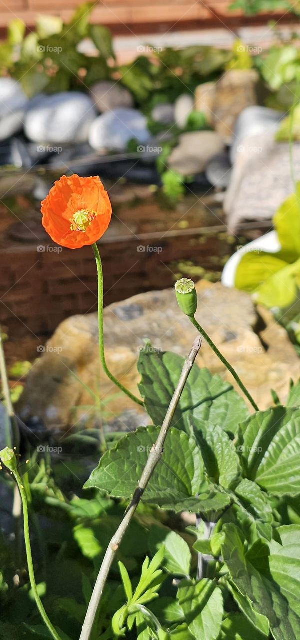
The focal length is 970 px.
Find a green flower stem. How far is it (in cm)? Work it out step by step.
Location: (102, 328)
Endpoints: (93, 245), (137, 404)
Apparent size = sqrt((137 - 93)^2 + (404 - 245)^2) = 165 px
True size ≈ 8.8 cm
Distance = focal length * true size / apparent size = 970 * 8.8 / 165 = 51.7 cm
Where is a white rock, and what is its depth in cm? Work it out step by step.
Location: (60, 118)
Endpoints: (25, 124), (95, 111)
Apparent size = sqrt((95 - 25)^2 + (124 - 111)^2) = 71 px
True size ≈ 14.9 cm
Distance = focal length * true size / apparent size = 970 * 14.9 / 71 = 203.6 cm
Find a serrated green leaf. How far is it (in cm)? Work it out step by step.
Location: (166, 475)
Endpoints: (101, 459), (229, 496)
Apparent size = sqrt((229 - 101)^2 + (496 - 459)^2) = 133 px
True size ≈ 7.8 cm
Distance = focal length * true size / apparent size = 970 * 7.8 / 133 = 56.9 cm
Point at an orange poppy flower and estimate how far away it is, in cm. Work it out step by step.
Location: (76, 211)
Endpoints: (62, 246), (91, 177)
Apparent size = sqrt((91 - 62)^2 + (246 - 177)^2) = 75 px
True size ≈ 4.1 cm
Distance = focal length * true size / apparent size = 970 * 4.1 / 75 = 53.0 cm
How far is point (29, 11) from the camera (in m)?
2.456
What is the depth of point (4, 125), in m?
2.051
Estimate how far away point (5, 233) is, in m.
1.553
